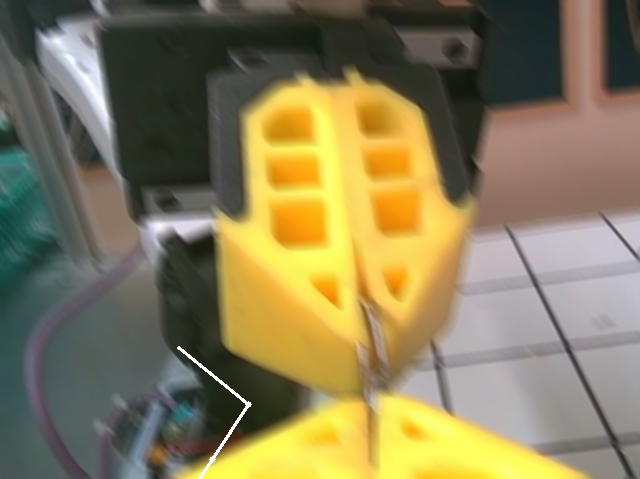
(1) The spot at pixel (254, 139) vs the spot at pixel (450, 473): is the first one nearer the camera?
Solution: No
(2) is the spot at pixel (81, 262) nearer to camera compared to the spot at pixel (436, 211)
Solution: No
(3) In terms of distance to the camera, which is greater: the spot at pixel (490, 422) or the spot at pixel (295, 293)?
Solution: The spot at pixel (490, 422) is the more distant one.
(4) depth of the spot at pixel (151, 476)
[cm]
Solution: Somewhere near 44.7 cm.
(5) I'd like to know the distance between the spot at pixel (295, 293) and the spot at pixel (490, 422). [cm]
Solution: It's about 36.9 cm.
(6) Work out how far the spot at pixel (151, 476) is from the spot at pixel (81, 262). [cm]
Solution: Approximately 39.7 cm.
